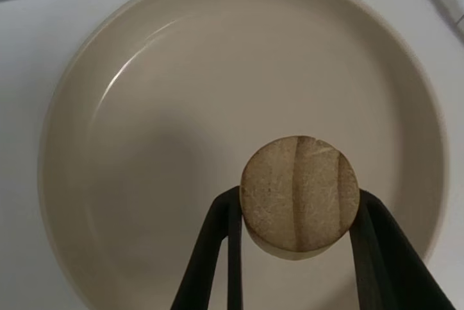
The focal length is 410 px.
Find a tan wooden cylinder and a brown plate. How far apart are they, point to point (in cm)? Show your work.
Tan wooden cylinder: at (300, 194), depth: about 10.7 cm
Brown plate: at (127, 108), depth: about 24.5 cm
Difference in the image plane: about 10.4 cm
Depth difference = 24.5 - 10.7 = 13.8 cm
Straight-line distance = sqrt(difference in the image plane^2 + depth difference^2) = sqrt(10.4^2 + 13.8^2) = 17.3 cm
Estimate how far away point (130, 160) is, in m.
0.245
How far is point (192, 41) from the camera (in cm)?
23.8
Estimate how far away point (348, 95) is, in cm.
24.0
